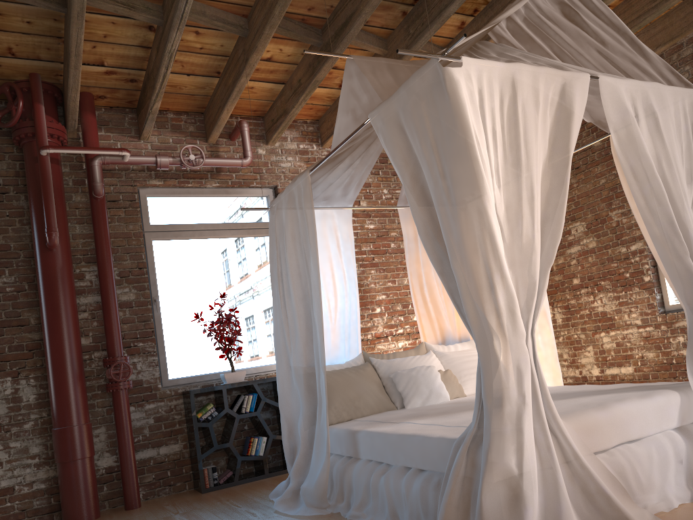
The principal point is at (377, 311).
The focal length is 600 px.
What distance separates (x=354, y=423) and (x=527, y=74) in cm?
233

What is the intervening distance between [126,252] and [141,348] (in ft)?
2.72

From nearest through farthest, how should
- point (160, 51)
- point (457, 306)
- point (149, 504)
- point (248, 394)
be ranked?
point (457, 306), point (160, 51), point (149, 504), point (248, 394)

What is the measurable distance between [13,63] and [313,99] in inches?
96.5

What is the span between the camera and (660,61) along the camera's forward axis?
3.24 m

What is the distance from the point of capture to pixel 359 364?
4.53 meters

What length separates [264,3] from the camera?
3987mm

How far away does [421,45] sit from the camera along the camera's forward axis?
4.56 metres

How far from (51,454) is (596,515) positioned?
4083 millimetres

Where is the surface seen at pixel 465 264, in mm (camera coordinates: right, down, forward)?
(373, -198, 2504)

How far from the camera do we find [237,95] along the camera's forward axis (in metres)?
4.81

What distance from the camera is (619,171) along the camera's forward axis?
3794mm

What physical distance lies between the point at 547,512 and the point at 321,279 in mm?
2665

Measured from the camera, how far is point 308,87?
489 centimetres

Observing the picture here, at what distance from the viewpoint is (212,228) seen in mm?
5563

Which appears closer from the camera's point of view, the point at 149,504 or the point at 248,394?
the point at 149,504

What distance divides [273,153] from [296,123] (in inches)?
17.3

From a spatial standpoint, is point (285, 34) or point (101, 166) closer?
point (285, 34)

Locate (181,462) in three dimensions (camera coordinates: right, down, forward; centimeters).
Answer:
(-166, 128, 509)

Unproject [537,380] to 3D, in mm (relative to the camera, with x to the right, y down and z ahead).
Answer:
(669, 283, 2467)

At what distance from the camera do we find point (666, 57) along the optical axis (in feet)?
17.5

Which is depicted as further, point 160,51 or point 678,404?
point 160,51

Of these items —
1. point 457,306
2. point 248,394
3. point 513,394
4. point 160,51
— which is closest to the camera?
point 513,394
